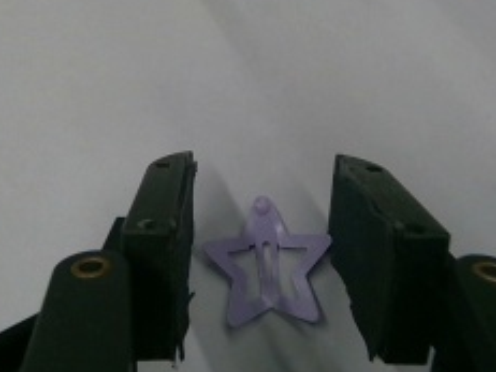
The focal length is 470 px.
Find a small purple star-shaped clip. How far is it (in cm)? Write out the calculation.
Location: (265, 237)
Endpoints: (264, 198), (270, 308)
Size in pixels = sqrt((270 - 264)^2 + (308 - 198)^2) = 110 px
Physical size: about 2.5 cm
Depth = focal length * physical size / size in pixels = 470 * 2.5 / 110 = 10.7 cm
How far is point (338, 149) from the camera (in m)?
0.121
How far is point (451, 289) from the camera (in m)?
0.063
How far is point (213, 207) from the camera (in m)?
0.113
